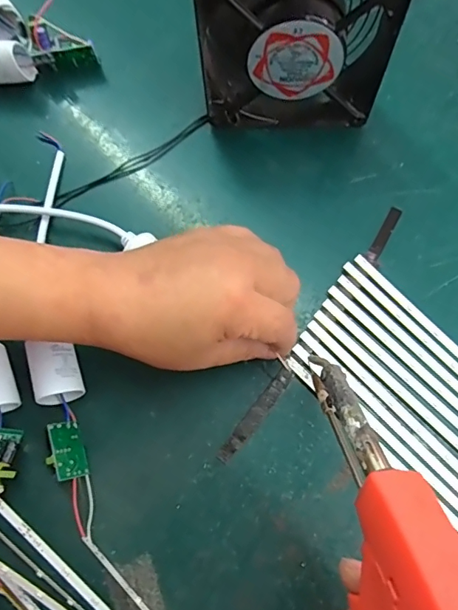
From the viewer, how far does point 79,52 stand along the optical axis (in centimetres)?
38.6

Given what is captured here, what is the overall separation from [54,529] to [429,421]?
259 millimetres

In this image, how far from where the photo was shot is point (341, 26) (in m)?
0.294

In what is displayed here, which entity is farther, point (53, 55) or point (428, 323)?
point (53, 55)

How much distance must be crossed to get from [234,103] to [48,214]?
0.156 m

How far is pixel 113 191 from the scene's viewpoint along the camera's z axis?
36.6 cm

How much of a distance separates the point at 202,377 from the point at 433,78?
303mm

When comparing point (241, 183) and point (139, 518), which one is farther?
point (241, 183)

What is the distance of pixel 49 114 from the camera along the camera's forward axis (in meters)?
0.388

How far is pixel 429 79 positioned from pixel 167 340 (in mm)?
313

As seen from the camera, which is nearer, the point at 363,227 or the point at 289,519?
the point at 289,519

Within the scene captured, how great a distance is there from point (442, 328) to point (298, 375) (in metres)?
0.108

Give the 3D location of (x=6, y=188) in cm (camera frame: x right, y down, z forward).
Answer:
(-16.2, -8.3, 36.0)

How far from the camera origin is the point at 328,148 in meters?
0.368

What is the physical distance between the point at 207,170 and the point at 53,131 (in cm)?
12.5

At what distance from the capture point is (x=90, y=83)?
400 mm

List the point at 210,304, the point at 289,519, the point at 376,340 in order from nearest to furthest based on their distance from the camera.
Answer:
the point at 210,304 → the point at 289,519 → the point at 376,340

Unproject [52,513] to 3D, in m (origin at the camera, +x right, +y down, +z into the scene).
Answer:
(-0.116, 0.138, 0.294)

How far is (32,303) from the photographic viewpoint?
239 mm

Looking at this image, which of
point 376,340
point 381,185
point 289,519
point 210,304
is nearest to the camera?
point 210,304

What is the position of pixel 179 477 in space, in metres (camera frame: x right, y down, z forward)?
(-0.033, 0.114, 0.294)

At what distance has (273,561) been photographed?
10.81 inches

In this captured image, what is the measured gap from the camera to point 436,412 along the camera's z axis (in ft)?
0.983
